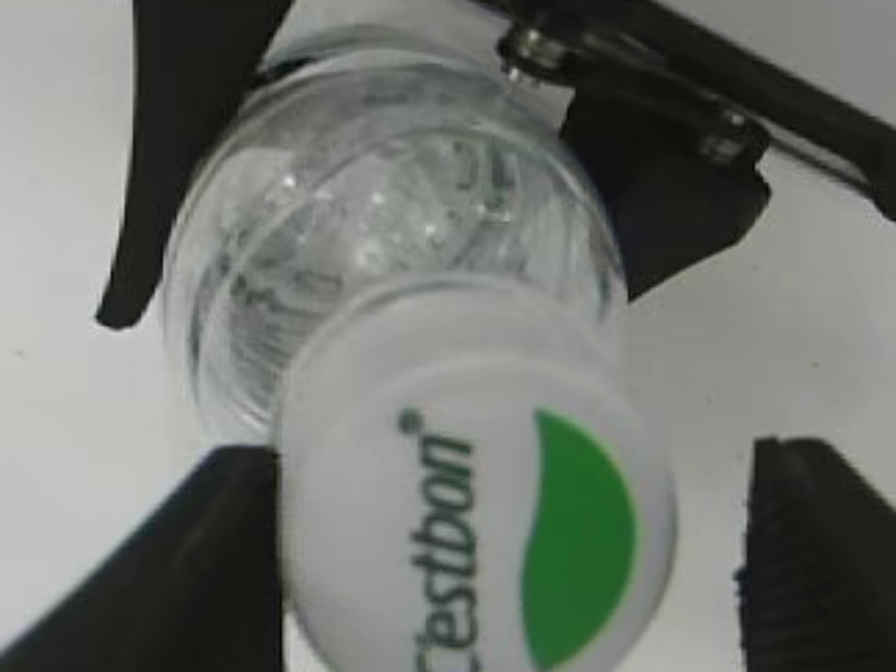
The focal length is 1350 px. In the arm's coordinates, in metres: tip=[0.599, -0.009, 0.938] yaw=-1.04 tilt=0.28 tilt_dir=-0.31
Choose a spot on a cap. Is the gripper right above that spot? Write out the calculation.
Cap: pixel (474, 496)
Spot straight below the gripper: (524, 547)
Gap right in the image ≈ -0.008 m
Gap up in the image ≈ 0.013 m
Image right, in the arm's axes = (cos(yaw), sin(yaw)) = (cos(-1.04), sin(-1.04)) = (0.506, -0.862)
Image up, in the arm's axes = (-sin(yaw), cos(yaw)) = (0.862, 0.506)
Move = gap right × image right + gap up × image up = -0.008 × (0.506, -0.862) + 0.013 × (0.862, 0.506) = (0.007, 0.013) m
Goal = tip + move = (0.599, -0.009) + (0.007, 0.013) = (0.606, 0.004) m
Distance to move = √(0.007² + 0.013²) = 0.015 m
Lined up (within 0.02 m)? 0.015 < 0.02, so yes
